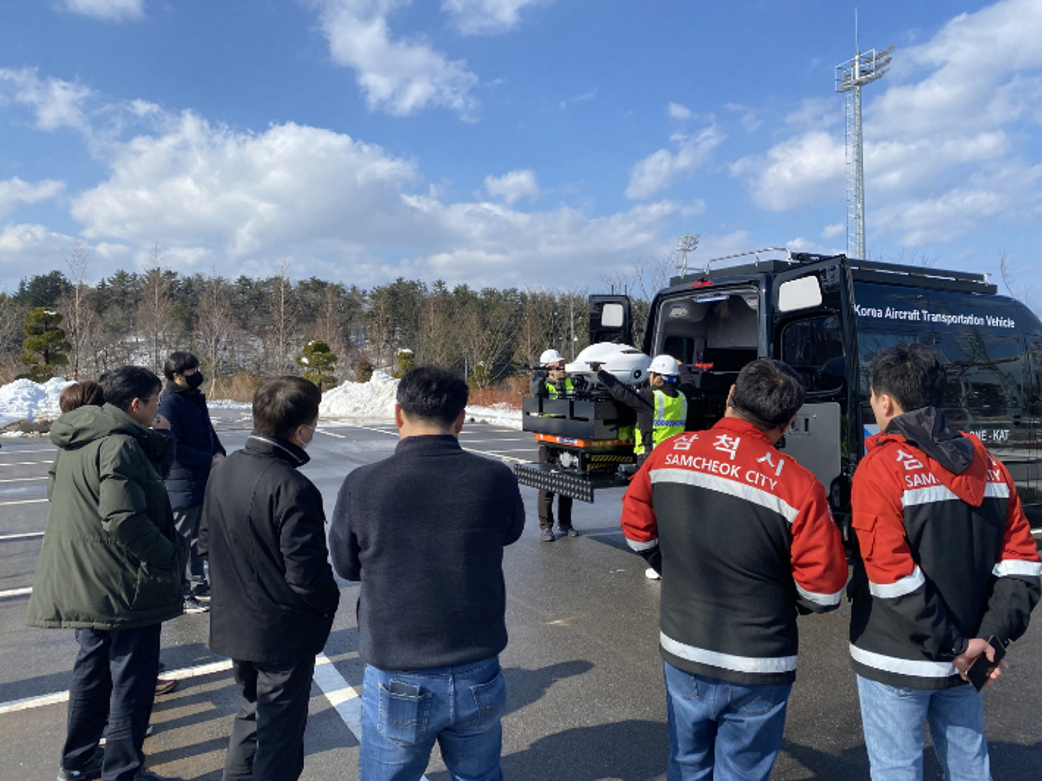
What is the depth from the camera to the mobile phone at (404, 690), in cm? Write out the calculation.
Edge pixels: (388, 686), (419, 693)
True size across the view ≈ 9.4 cm
Size in the image = √((419 - 388)² + (693 - 686)²) = 32 px
Focal length ≈ 690 px
Distance from the camera = focal length × true size / size in the image = 690 × 9.4 / 32 = 202.7 cm
